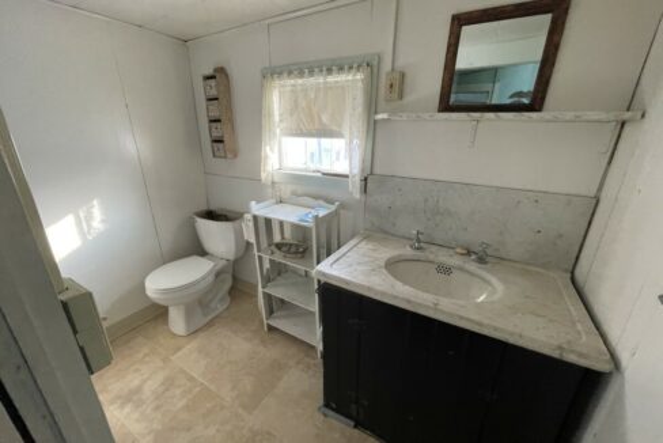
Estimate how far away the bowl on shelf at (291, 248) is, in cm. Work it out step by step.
Edge pixels: (272, 245), (307, 251)
Actual span ≈ 23.5 cm
Apparent span = √((307 − 272)² + (251 − 245)²) = 36 px
Focal length ≈ 270 px
Distance = focal length × actual span / apparent span = 270 × 23.5 / 36 = 176.2 cm
